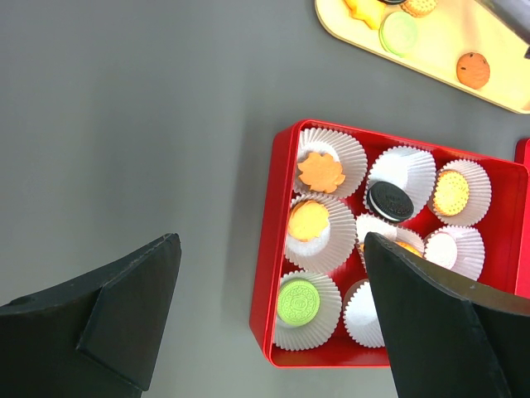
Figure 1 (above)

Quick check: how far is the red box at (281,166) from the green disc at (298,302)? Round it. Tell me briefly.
Looks like 13 cm.
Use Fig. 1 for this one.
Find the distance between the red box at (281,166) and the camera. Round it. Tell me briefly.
Roughly 27 cm from the viewpoint.
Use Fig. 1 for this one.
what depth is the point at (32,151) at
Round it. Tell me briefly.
Looks like 26 cm.
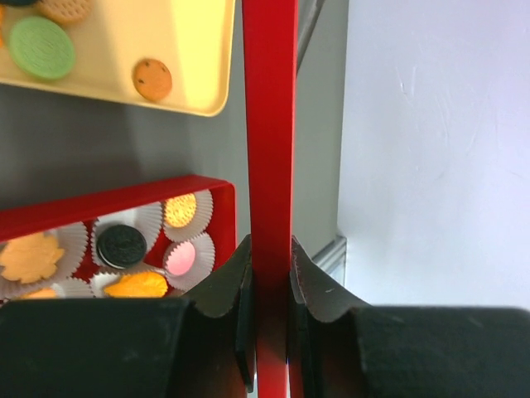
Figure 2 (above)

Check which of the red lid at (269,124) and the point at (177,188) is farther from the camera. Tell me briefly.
That would be the point at (177,188).
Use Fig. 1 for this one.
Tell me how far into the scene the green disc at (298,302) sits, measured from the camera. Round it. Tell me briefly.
Depth: 31 cm.
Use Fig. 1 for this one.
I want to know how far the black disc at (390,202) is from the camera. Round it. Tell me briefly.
31 cm or so.
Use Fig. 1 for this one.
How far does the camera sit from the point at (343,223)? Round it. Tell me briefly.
31 cm.
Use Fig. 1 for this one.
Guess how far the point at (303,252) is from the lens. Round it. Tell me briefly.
31 cm from the camera.
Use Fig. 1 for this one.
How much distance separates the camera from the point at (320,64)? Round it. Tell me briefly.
Roughly 32 cm.
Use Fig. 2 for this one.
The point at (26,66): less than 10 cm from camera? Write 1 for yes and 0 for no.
0
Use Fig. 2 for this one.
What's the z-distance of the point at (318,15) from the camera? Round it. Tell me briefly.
I'd say 58 cm.
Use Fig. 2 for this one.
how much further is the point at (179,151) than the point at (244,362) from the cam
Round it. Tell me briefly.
My estimate is 31 cm.
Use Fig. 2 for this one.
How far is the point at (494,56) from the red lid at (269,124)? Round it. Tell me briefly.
That's roughly 72 cm.
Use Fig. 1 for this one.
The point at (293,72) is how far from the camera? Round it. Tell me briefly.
Around 31 cm.
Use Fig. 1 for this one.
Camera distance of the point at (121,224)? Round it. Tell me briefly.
Approximately 27 cm.
